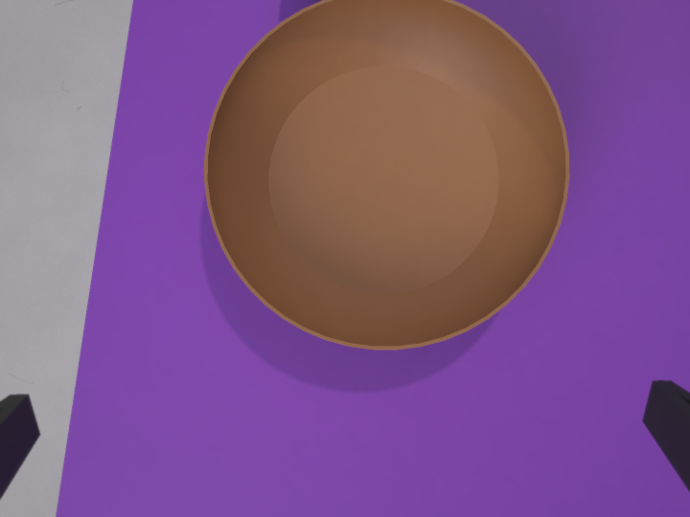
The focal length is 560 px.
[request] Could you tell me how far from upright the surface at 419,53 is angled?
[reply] 48°
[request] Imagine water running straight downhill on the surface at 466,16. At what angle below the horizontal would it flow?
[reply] 77°
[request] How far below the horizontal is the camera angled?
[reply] 86°
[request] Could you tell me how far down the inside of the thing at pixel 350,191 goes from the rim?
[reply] 0.8 inches
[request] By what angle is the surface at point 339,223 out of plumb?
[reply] 90°
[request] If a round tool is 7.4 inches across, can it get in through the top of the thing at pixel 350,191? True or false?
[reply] false
